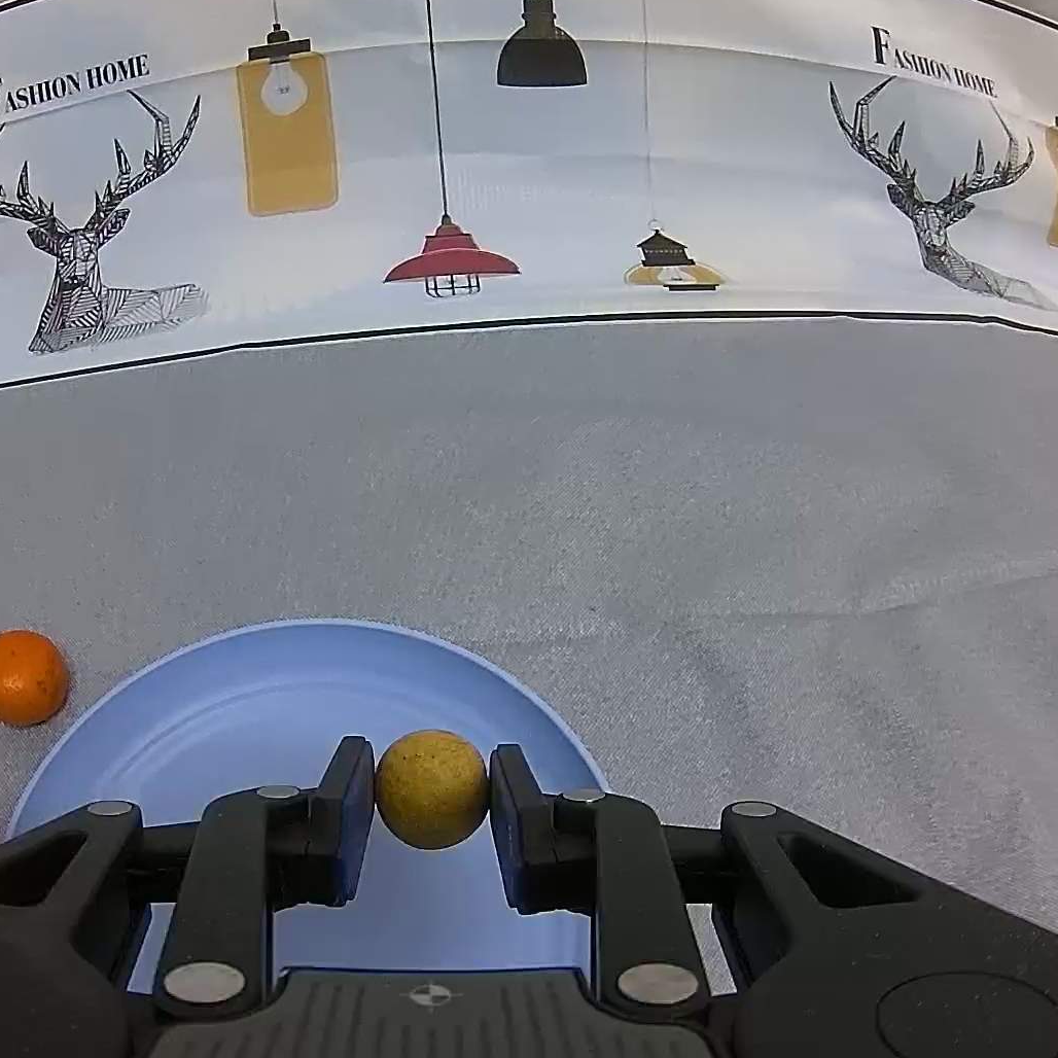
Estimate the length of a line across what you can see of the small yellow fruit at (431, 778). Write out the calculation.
Actual span ≈ 2.2 cm
Edges: (431, 730), (431, 849)
Span in pixels = 849 - 730 = 119 px
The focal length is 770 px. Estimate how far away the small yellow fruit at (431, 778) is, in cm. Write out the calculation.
Depth = focal length · actual span / span in pixels = 770 · 2.2 / 119 = 14.2 cm
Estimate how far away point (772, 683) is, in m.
0.265
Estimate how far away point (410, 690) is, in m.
0.264
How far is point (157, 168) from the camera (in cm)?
44.9
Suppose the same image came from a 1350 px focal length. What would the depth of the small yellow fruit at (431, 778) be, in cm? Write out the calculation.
Depth = focal length · actual span / span in pixels = 1350 · 2.2 / 119 = 25.0 cm
